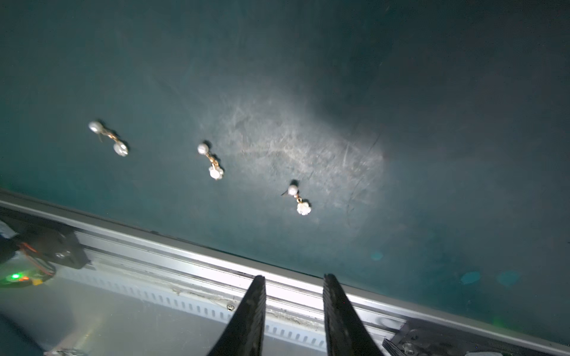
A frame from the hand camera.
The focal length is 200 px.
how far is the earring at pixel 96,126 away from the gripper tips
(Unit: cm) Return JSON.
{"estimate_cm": 19.9}

